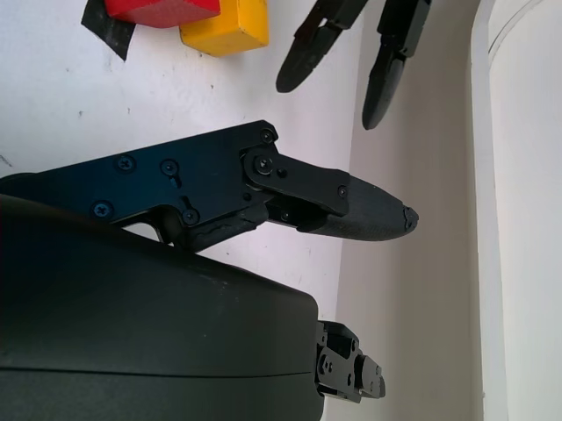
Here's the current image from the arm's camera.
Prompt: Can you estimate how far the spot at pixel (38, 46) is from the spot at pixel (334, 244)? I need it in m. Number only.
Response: 0.487

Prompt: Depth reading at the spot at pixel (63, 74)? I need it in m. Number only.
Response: 0.166

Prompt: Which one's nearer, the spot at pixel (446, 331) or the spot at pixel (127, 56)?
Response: spot at pixel (127, 56)

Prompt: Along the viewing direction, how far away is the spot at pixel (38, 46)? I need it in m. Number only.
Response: 0.155

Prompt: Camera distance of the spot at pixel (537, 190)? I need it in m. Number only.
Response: 0.684

